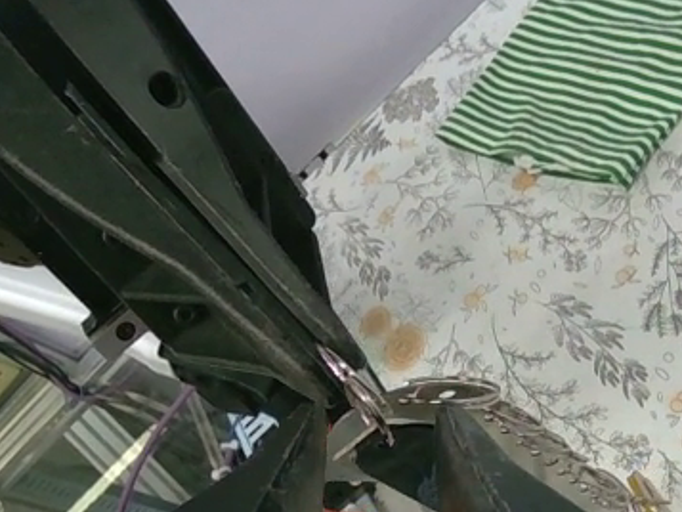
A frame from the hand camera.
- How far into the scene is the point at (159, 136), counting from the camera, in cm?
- 17.8 cm
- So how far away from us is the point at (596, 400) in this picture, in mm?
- 460 mm
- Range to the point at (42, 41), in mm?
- 183 mm
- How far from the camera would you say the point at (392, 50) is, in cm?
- 80.7 cm
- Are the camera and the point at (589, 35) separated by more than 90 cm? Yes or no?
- no
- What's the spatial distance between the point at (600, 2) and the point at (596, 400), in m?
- 0.342 m
